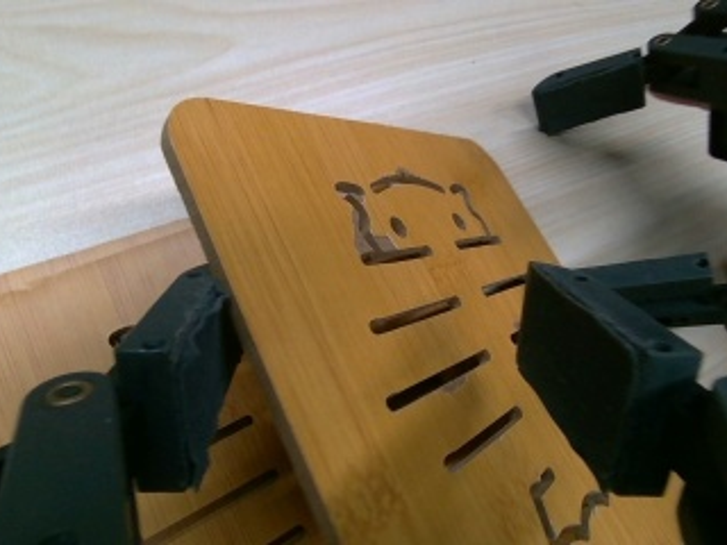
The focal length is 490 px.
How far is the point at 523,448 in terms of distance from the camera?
0.365 ft

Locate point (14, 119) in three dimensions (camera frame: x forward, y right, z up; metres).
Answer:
(0.150, -0.111, 0.049)

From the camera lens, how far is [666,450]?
71mm

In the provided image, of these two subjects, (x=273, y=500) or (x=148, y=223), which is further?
(x=148, y=223)

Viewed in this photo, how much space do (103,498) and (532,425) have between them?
0.091m

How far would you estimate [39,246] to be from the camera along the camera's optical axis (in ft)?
0.453

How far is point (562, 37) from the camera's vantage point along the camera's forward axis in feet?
0.826

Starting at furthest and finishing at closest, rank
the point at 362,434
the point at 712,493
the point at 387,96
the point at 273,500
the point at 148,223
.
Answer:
1. the point at 387,96
2. the point at 148,223
3. the point at 273,500
4. the point at 362,434
5. the point at 712,493

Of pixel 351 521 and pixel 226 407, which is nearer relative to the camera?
pixel 351 521

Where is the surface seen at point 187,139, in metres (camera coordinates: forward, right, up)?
(0.090, -0.033, 0.025)

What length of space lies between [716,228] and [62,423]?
26.2 centimetres

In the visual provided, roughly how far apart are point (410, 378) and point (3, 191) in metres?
0.130

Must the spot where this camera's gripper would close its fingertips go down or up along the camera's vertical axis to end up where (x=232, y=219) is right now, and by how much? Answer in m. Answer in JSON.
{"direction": "up", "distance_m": 0.017}

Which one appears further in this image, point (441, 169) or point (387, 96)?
point (387, 96)

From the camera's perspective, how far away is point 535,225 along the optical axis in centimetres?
18.4

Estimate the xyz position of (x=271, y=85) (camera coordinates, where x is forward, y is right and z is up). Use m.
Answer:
(0.185, -0.035, 0.071)

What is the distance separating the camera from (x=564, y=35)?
0.253 meters

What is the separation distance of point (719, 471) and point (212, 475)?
0.102 meters

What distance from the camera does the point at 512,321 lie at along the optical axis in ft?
0.480

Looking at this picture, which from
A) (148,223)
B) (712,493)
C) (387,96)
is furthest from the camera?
(387,96)

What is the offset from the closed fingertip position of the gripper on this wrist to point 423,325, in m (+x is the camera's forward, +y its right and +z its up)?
(0.009, 0.011, -0.006)

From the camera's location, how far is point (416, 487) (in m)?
0.099

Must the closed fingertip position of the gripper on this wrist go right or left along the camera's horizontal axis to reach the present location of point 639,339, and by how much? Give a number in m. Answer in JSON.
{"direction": "right", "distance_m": 0.035}

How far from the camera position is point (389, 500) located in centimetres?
8.1

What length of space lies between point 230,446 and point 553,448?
7.7 cm

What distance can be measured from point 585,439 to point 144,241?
12.2 centimetres

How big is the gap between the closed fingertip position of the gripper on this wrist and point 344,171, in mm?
34
